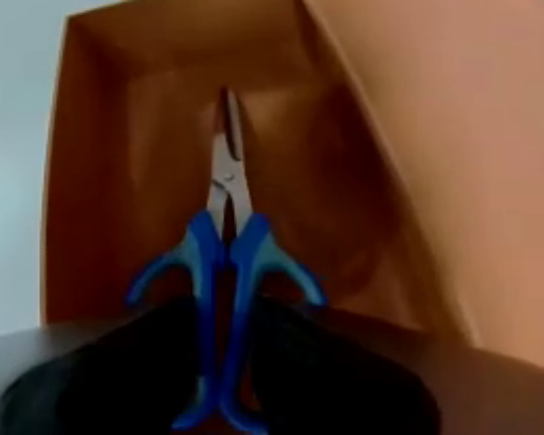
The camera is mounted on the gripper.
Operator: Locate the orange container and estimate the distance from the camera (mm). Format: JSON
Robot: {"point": [99, 164], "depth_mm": 142}
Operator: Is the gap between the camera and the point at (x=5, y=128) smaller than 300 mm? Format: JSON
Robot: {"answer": true}
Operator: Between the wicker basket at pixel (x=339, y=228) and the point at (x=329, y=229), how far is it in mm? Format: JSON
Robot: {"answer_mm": null}
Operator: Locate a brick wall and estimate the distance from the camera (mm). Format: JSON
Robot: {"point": null, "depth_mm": null}
